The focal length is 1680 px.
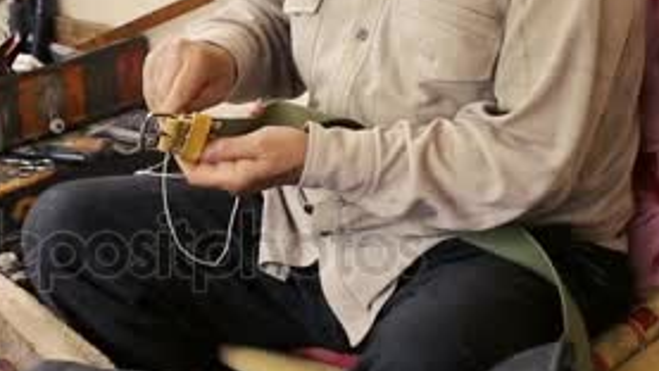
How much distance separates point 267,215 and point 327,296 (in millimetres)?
141

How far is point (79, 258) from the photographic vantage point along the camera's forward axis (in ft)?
7.21

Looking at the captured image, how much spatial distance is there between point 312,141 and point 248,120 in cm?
22

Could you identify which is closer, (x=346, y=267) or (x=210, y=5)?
(x=346, y=267)

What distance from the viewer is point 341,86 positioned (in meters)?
2.11

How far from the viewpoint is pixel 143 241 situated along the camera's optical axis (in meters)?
2.22

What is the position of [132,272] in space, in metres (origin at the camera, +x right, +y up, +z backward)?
(-0.26, -0.11, -2.17)

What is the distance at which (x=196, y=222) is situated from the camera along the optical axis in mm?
2227

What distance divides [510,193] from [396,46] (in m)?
0.25

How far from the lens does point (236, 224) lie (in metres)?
2.21

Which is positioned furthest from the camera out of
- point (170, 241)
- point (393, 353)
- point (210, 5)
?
point (210, 5)

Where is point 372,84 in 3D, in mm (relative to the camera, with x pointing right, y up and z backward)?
(52, 124, -2061)

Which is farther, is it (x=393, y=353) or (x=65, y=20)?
(x=65, y=20)

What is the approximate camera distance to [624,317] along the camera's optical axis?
2104mm

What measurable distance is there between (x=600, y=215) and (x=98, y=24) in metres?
1.77

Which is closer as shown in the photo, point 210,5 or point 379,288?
point 379,288

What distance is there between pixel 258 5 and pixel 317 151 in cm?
41

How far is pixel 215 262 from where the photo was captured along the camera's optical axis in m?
2.19

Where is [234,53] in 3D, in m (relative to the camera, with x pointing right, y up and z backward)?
(-0.12, 0.17, -2.18)

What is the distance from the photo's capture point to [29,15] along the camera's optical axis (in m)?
3.59

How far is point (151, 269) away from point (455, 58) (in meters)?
0.50

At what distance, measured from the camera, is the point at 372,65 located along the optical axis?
2063 millimetres

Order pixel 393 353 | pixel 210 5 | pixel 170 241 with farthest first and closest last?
1. pixel 210 5
2. pixel 170 241
3. pixel 393 353
